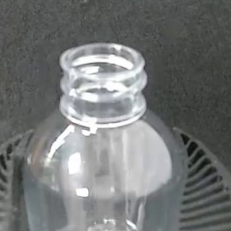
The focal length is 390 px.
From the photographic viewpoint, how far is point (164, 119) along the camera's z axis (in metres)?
0.219

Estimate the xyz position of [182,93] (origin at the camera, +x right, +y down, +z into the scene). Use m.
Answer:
(0.037, -0.013, 0.222)

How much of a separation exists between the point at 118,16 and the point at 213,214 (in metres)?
0.156

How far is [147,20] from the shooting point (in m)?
0.229

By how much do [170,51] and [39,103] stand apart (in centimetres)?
8.0

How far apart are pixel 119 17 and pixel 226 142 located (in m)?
0.092

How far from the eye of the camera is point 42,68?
0.224m

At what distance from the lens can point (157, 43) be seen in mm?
226

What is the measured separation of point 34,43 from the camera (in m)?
0.226

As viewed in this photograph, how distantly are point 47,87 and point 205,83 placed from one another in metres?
0.088

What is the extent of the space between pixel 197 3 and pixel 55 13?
83mm

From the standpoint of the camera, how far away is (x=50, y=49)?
0.740 feet

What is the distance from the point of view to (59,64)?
0.224 metres

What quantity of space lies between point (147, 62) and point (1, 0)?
94 mm

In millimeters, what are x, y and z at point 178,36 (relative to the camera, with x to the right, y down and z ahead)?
(36, -46, 227)

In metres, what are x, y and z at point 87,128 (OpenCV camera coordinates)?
(-0.008, 0.004, 0.109)

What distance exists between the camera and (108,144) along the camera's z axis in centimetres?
10.9

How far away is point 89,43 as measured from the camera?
0.226m
